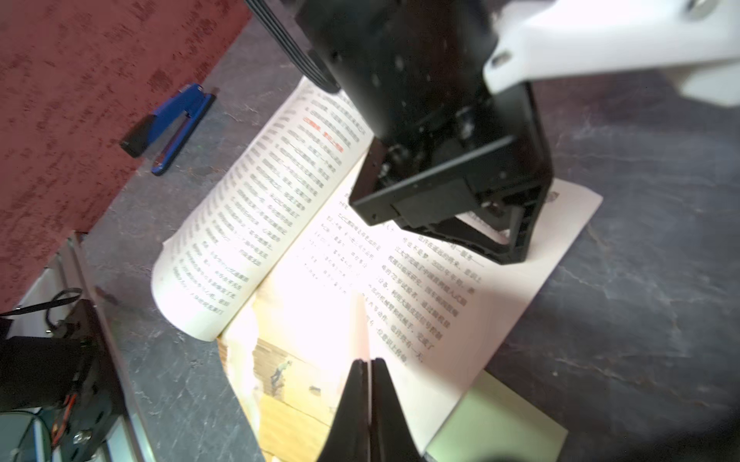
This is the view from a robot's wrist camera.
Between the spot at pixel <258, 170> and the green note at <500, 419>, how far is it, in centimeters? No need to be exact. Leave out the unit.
25
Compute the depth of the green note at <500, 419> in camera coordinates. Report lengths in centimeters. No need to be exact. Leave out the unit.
14
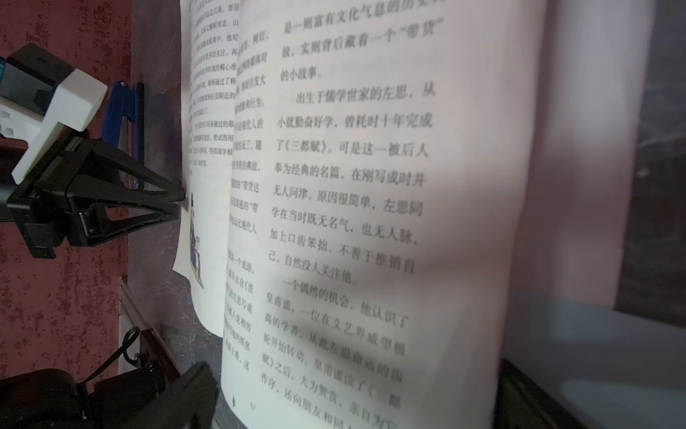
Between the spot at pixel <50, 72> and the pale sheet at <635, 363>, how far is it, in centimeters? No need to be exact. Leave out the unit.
34
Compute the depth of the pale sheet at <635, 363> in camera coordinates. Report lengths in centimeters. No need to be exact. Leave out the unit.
8
